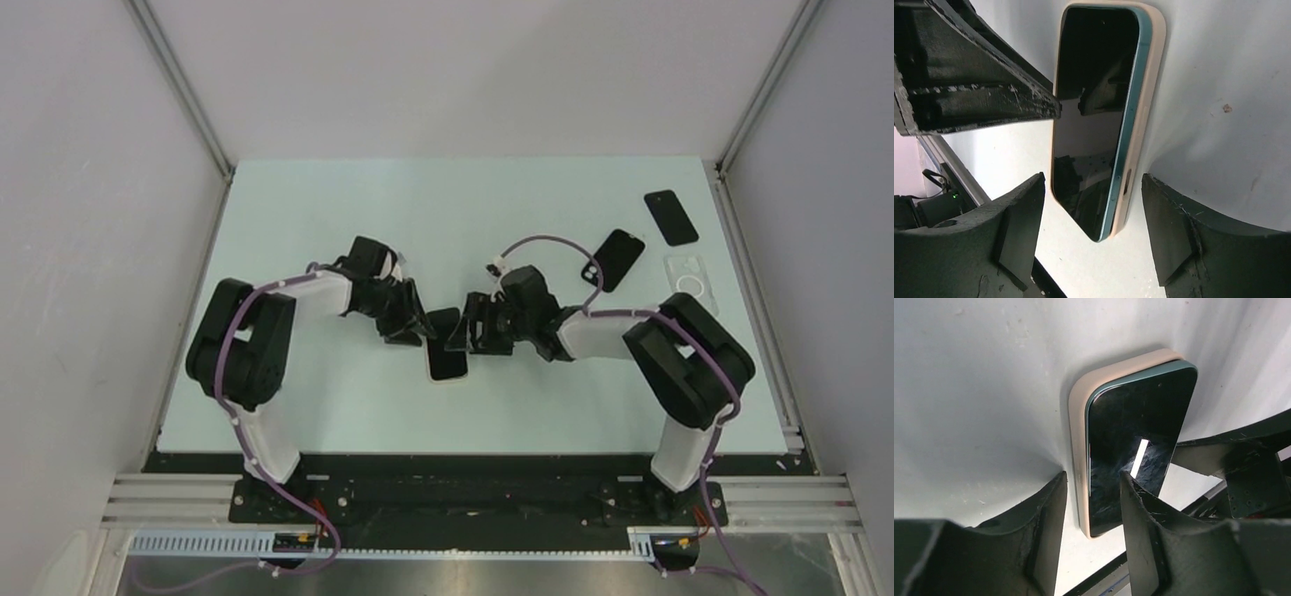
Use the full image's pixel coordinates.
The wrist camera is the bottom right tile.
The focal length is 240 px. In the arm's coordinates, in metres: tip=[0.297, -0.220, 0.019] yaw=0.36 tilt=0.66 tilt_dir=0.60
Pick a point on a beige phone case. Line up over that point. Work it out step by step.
Beige phone case: at (1077, 453)
Going straight down, the gripper lands at: (1091, 477)
Error right in the picture ~ -0.005 m
Error up in the picture ~ 0.019 m
Picture right, in the arm's axes = (cos(yaw), sin(yaw)) = (cos(0.36), sin(0.36)) = (0.936, 0.352)
Picture up, in the arm's axes = (-sin(yaw), cos(yaw)) = (-0.352, 0.936)
Move = error right * picture right + error up * picture up = -0.005 * (0.936, 0.352) + 0.019 * (-0.352, 0.936) = (-0.011, 0.016) m
Target = tip + move = (0.297, -0.220) + (-0.011, 0.016) = (0.286, -0.204) m
Length of the move = sqrt((-0.011)**2 + 0.016**2) = 0.019 m
Lined up to begin with (within 0.02 m)? 0.019 < 0.02, so yes
